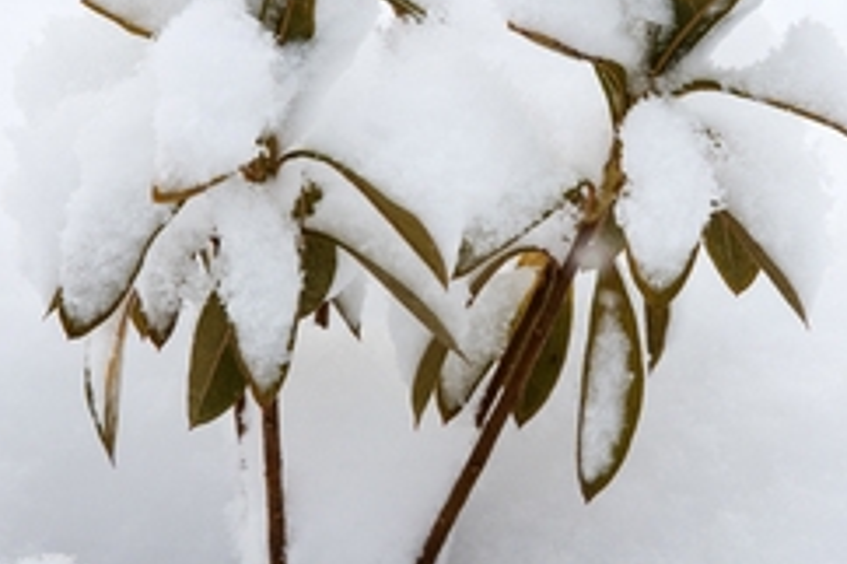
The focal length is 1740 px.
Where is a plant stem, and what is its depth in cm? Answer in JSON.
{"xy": [502, 404], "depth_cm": 64.4}
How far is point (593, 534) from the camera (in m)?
0.744
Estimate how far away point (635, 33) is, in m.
0.568
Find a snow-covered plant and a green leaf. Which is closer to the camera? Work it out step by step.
Snow-covered plant: at (250, 61), depth ≈ 53.4 cm
Green leaf: at (610, 383), depth ≈ 63.3 cm
Comparison: 53.4 < 63.3
Closer: snow-covered plant
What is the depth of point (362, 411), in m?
0.746
